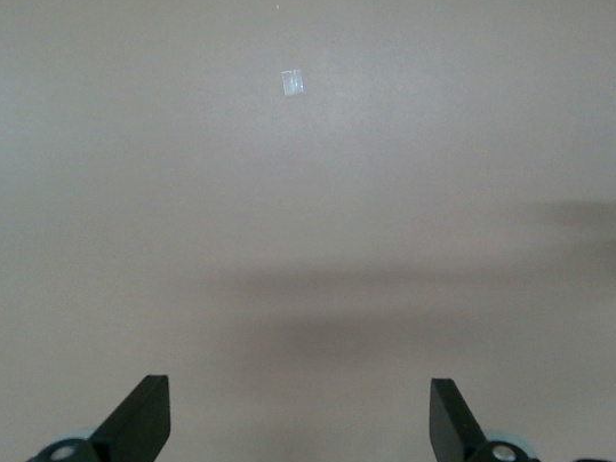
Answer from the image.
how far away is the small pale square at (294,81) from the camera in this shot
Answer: 55.2 centimeters
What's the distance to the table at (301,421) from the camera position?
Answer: 62.5 centimeters
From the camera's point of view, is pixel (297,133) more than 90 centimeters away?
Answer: no
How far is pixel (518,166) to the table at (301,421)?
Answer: 45.0 centimeters
